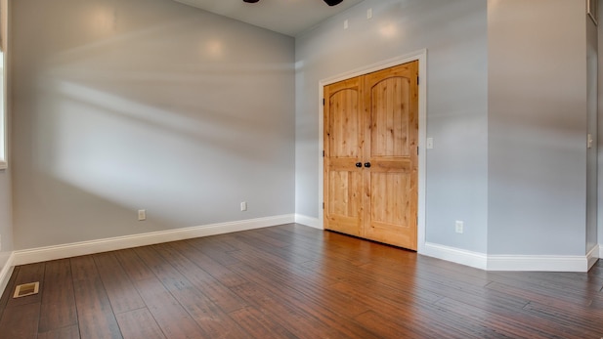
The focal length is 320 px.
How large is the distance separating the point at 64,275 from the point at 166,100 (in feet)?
6.90

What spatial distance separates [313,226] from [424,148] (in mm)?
2096

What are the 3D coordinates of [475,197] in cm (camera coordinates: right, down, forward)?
(163, 27, 301)

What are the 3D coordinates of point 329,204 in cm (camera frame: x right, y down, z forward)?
(40, 50, 455)

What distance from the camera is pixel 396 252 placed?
347cm

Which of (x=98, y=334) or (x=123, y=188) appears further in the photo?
(x=123, y=188)

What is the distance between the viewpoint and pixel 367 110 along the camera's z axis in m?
3.97

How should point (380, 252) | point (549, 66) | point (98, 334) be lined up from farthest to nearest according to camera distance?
point (380, 252) → point (549, 66) → point (98, 334)

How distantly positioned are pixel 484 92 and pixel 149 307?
3237 millimetres

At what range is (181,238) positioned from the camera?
13.2 ft

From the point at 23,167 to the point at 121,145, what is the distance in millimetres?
860

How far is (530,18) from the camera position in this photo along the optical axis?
2806 mm

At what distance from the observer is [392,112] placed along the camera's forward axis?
3.68 metres

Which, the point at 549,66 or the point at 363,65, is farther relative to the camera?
the point at 363,65

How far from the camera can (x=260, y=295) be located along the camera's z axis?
239 cm

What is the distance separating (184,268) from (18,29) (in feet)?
8.98

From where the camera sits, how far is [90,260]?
10.6 feet

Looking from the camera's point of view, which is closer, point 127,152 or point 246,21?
point 127,152

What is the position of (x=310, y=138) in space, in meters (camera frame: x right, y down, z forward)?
(0.13, -0.47, 4.85)

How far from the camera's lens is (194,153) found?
414 cm

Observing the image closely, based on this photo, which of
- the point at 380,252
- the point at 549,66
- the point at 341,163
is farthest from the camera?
the point at 341,163

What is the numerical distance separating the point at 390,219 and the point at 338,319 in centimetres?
194

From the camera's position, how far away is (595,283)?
8.37 feet
